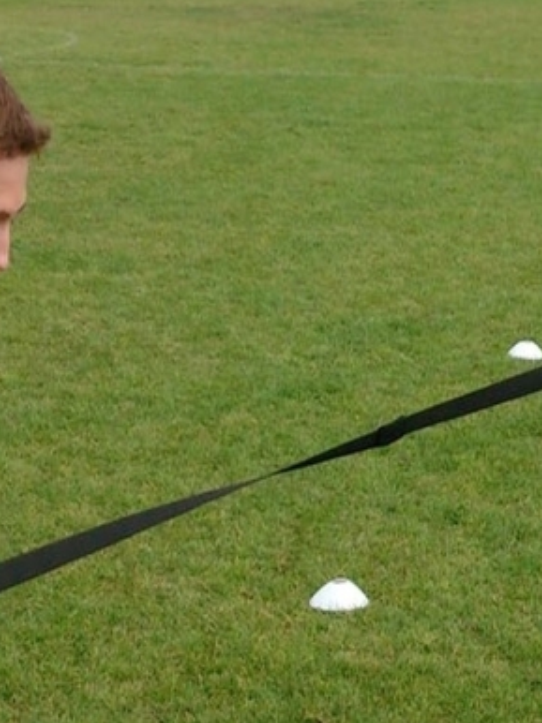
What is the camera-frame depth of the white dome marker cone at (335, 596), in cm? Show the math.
Opposite edges: (308, 603), (369, 603)
Physical span across the line of sight ≈ 19.1 cm
Span in pixels = 369 − 308 = 61 px
Focal length ≈ 1910 px
Depth = focal length × physical span ÷ span in pixels = 1910 × 19.1 ÷ 61 = 598.0 cm
